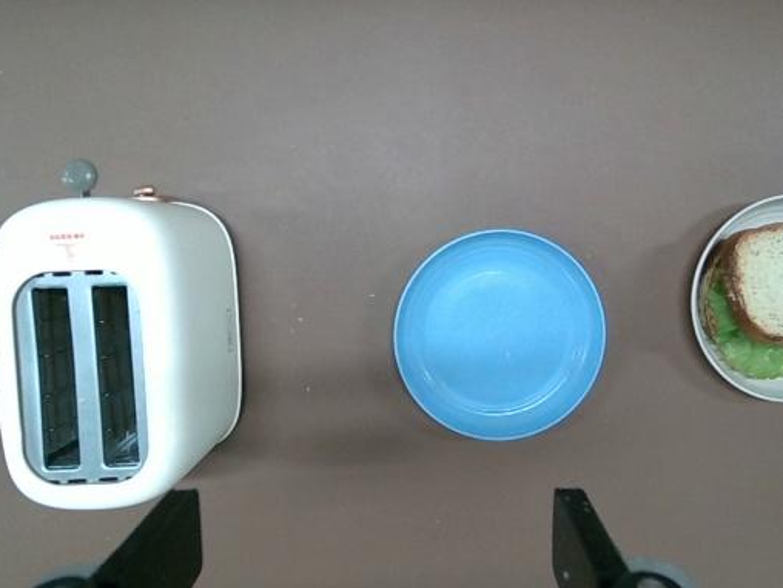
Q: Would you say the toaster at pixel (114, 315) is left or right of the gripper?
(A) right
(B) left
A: B
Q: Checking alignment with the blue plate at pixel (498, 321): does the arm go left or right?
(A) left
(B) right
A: B
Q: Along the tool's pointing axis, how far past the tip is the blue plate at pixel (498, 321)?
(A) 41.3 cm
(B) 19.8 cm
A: A
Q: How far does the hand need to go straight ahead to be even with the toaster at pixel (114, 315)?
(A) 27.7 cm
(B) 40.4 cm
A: A
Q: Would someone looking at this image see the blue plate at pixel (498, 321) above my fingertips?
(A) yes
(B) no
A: A
